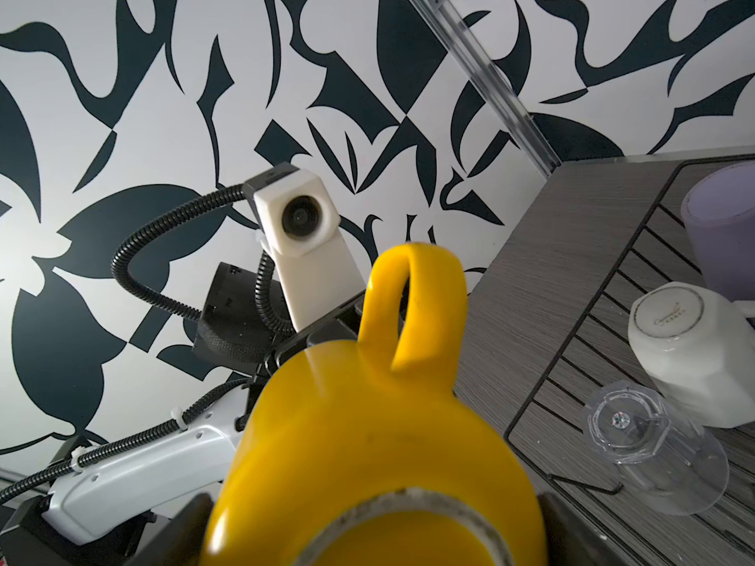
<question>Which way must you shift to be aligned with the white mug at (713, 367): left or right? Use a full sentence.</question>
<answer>In the photo, the white mug at (713, 367) is found to the right of the gripper.</answer>
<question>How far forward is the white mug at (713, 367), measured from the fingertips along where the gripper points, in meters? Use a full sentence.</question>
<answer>The approach-axis offset between the TCP and the white mug at (713, 367) is 0.152 meters.</answer>
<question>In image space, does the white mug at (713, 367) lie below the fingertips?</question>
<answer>No.</answer>
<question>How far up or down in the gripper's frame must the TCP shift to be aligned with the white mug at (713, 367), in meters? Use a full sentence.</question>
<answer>The up/down offset of the white mug at (713, 367) from the tool axis, in the gripper frame, is 0.065 meters down.</answer>
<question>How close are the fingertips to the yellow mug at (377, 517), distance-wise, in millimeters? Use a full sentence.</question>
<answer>The yellow mug at (377, 517) is located 33 millimeters from the end effector's fingertips.</answer>
